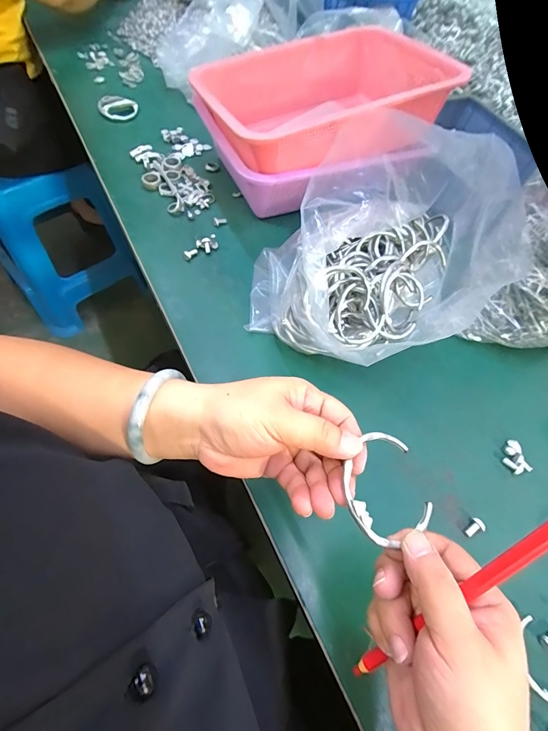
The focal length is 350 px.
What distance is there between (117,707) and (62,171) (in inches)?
41.71

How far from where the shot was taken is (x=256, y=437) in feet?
0.68

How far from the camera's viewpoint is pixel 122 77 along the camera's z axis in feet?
2.05

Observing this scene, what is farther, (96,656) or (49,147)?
(49,147)

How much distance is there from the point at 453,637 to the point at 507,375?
12.81 inches

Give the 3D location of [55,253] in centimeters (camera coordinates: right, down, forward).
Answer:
(-88.1, -45.0, 142.4)

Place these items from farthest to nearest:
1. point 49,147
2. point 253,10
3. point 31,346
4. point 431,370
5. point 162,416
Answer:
point 49,147, point 253,10, point 431,370, point 31,346, point 162,416

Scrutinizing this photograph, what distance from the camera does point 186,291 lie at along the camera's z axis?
1.387ft

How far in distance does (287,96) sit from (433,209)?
304 mm

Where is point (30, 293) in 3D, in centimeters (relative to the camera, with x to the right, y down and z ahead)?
(-74.9, -22.0, 108.5)

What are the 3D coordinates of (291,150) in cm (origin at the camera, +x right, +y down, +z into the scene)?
(2.0, -24.1, 39.7)

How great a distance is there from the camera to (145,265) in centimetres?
44.1

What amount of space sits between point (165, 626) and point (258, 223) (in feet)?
1.50

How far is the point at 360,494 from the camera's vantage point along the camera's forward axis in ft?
1.07

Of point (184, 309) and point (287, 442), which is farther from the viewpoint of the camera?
point (184, 309)

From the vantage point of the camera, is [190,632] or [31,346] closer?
[190,632]

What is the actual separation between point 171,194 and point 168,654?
1.667 ft

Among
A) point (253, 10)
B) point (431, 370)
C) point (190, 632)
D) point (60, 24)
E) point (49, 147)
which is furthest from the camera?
point (49, 147)

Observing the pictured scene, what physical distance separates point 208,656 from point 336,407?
0.15m

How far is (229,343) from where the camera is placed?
398 millimetres

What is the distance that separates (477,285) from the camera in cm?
38.4

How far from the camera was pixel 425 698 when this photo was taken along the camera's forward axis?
165mm

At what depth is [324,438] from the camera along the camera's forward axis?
211 millimetres
